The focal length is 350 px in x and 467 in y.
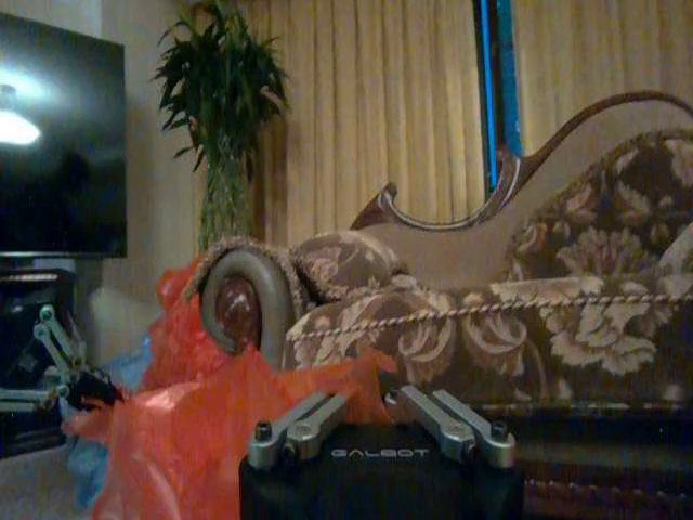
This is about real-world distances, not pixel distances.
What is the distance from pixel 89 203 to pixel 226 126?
82.3cm

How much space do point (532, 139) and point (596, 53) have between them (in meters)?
0.52

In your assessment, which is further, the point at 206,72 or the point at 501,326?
the point at 206,72

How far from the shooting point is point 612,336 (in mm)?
720

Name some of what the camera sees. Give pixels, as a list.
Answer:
- bag [185, 434]

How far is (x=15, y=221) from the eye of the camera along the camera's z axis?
1.74 meters

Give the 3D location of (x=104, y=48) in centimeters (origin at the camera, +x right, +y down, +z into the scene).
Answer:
(-142.1, -95.4, 201.4)

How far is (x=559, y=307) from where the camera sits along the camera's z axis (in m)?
0.76

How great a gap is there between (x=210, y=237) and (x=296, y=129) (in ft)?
3.19

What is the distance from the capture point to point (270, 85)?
88.51 inches

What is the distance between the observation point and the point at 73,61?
191.2cm

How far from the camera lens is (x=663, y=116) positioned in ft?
4.97

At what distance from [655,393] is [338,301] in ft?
2.33

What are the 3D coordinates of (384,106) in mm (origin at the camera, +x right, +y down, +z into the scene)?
(243, -844, 2452)

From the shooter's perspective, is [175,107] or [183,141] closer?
[175,107]

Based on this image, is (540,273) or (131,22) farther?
(131,22)

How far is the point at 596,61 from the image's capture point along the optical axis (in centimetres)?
210.7

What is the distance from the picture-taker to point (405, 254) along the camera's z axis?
1758mm
